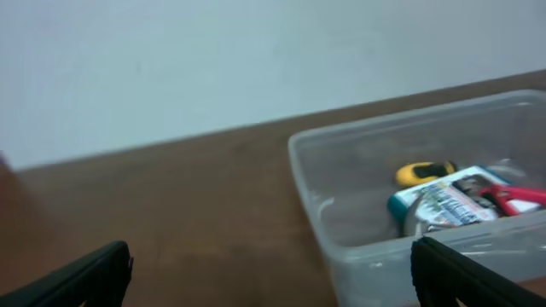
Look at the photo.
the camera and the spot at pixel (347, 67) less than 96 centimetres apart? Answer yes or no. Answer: Yes.
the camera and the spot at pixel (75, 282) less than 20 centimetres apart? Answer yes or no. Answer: Yes.
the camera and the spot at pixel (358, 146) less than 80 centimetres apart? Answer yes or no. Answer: Yes.
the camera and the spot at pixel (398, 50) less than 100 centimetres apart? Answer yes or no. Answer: Yes.
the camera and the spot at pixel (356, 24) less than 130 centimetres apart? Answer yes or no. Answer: Yes.
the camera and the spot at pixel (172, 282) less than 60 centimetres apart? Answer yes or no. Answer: Yes.
